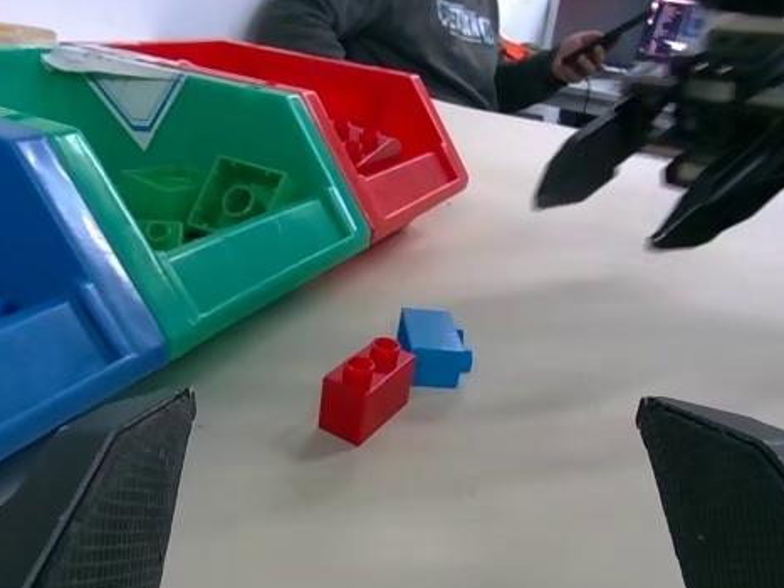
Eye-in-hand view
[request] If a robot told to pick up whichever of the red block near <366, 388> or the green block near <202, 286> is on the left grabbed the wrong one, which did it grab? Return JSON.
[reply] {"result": "the red block"}
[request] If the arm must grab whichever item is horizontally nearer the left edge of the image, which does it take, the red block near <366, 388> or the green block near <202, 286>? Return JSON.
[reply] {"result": "the green block"}
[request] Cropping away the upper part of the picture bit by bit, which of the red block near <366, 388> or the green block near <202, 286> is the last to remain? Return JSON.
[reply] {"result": "the red block"}
